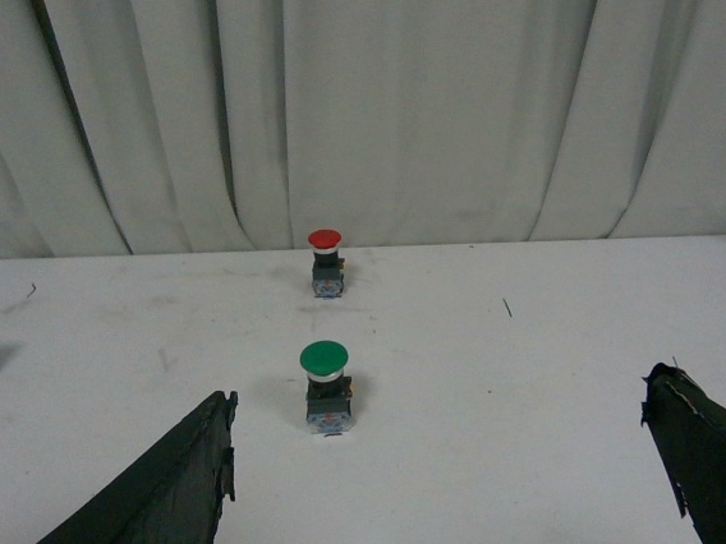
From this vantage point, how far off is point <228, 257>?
I'd say 27.9 inches.
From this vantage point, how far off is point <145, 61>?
I'd say 22.3 inches.
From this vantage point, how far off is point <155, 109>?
I'd say 22.9 inches.
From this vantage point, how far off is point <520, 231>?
I'd say 27.8 inches.
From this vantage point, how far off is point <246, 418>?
I'd say 17.7 inches.
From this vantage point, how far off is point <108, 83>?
I'd say 22.7 inches.
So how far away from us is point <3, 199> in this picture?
About 26.3 inches.
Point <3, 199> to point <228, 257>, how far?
Straight line: 11.5 inches.
